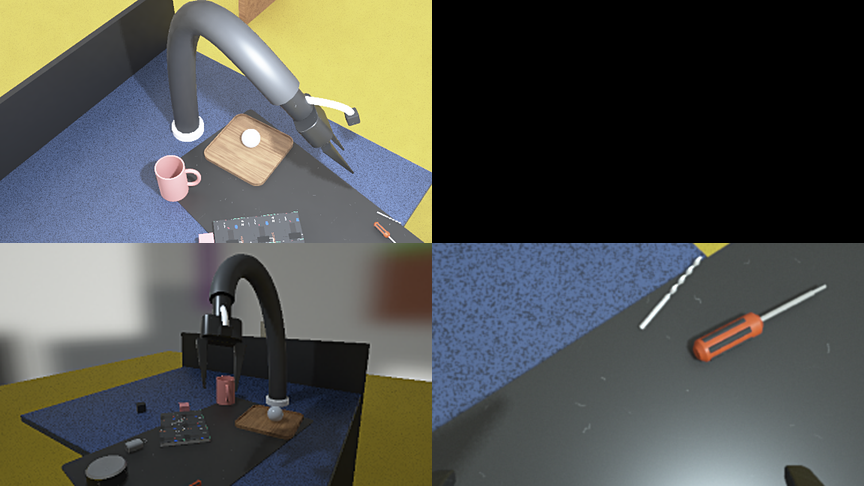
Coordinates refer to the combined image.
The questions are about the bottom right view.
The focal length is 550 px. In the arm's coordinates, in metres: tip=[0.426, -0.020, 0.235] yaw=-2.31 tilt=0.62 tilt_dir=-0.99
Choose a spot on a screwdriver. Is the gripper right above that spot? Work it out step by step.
Screwdriver: pixel (739, 331)
Going straight down, the gripper lands at: (587, 483)
Gap right in the picture ≈ 0.085 m
Gap up in the picture ≈ 0.083 m
Picture right, in the arm's axes = (cos(yaw), sin(yaw)) = (cos(-2.31), sin(-2.31)) = (-0.674, -0.739)
Picture up, in the arm's axes = (-sin(yaw), cos(yaw)) = (0.739, -0.674)
Move = gap right × picture right + gap up × picture up = 0.085 × (-0.674, -0.739) + 0.083 × (0.739, -0.674) = (0.004, -0.119) m
Goal = tip + move = (0.426, -0.020) + (0.004, -0.119) = (0.430, -0.139) m
Length of the move = √(0.004² + (-0.119)²) = 0.119 m
Lined up (within 0.02 m)? 0.119 ≥ 0.02, so no
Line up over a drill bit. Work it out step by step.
Drill bit: pixel (668, 295)
Going straight down, the gripper lands at: (587, 483)
Gap right in the picture ≈ 0.045 m
Gap up in the picture ≈ 0.108 m
Picture right, in the arm's axes = (cos(yaw), sin(yaw)) = (cos(-2.31), sin(-2.31)) = (-0.674, -0.739)
Picture up, in the arm's axes = (-sin(yaw), cos(yaw)) = (0.739, -0.674)
Move = gap right × picture right + gap up × picture up = 0.045 × (-0.674, -0.739) + 0.108 × (0.739, -0.674) = (0.049, -0.106) m
Goal = tip + move = (0.426, -0.020) + (0.049, -0.106) = (0.475, -0.126) m
Length of the move = √(0.049² + (-0.106)²) = 0.117 m
Lined up before the move (within 0.02 m)? 0.117 ≥ 0.02, so no
